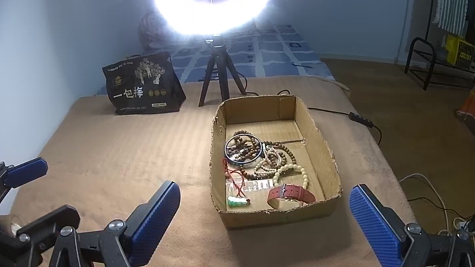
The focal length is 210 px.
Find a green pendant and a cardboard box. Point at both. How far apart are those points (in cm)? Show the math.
Green pendant: pixel (238, 202), depth: about 29.3 cm
Cardboard box: pixel (328, 155), depth: about 30.7 cm
Difference across the image: about 15.6 cm
Depth difference = 30.7 - 29.3 = 1.4 cm
Distance = sqrt(difference across the image^2 + depth difference^2) = sqrt(15.6^2 + 1.4^2) = 15.7 cm
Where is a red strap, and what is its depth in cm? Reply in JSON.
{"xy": [290, 193], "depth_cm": 24.6}
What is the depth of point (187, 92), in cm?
59.6
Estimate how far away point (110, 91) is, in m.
0.473
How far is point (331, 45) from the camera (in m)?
1.689
